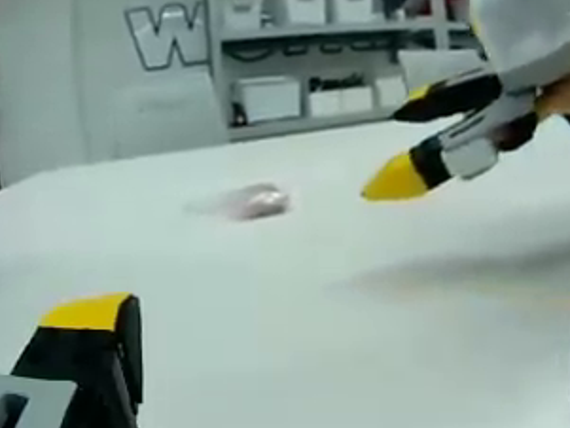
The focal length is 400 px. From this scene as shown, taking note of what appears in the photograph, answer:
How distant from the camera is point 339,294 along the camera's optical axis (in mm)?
261

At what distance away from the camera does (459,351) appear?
17.9 centimetres

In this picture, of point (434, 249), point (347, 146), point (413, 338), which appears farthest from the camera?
point (347, 146)

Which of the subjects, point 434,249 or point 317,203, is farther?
point 317,203

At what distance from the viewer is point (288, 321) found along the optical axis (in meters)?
0.240

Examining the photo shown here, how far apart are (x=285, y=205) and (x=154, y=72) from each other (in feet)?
8.273

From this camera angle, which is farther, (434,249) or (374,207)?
(374,207)

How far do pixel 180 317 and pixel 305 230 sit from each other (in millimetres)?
177

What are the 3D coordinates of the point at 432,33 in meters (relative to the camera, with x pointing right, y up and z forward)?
(1.037, 1.270, 2.508)

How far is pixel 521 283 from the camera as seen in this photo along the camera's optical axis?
222 millimetres

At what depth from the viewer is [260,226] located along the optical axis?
0.426 m

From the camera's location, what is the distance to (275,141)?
119.4cm

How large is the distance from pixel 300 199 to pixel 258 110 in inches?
83.20

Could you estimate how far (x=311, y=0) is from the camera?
7.073 ft

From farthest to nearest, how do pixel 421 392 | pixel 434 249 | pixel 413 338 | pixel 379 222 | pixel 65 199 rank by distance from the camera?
pixel 65 199 > pixel 379 222 > pixel 434 249 > pixel 413 338 > pixel 421 392

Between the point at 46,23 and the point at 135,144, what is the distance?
1663mm

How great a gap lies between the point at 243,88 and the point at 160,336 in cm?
238.6

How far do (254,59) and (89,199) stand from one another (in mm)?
2375

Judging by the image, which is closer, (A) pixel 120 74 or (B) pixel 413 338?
(B) pixel 413 338

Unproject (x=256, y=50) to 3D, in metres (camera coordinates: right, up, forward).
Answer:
(-0.230, 1.161, 2.729)

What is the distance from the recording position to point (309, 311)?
0.813 ft

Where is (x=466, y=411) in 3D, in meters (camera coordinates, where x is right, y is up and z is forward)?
(0.068, -0.085, 0.139)

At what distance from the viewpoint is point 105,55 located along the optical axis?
2.475m
